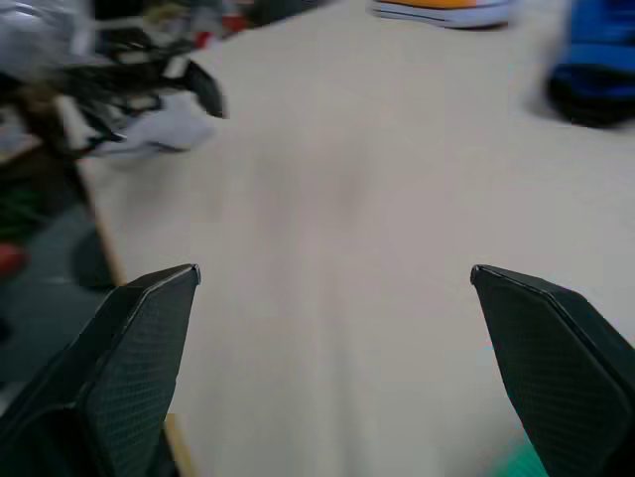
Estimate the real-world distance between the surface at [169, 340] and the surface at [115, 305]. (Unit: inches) About 0.6 inches.
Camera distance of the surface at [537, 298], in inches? About 2.9 inches.
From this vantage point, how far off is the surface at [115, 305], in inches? About 2.8 inches.
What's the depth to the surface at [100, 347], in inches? About 2.4 inches.
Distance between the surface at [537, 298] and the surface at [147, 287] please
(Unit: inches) About 3.0 inches.
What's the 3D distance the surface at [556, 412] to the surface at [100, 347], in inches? About 3.1 inches.
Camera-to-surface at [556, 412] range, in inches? About 2.7 inches.
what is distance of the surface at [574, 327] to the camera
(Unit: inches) About 2.6 inches.
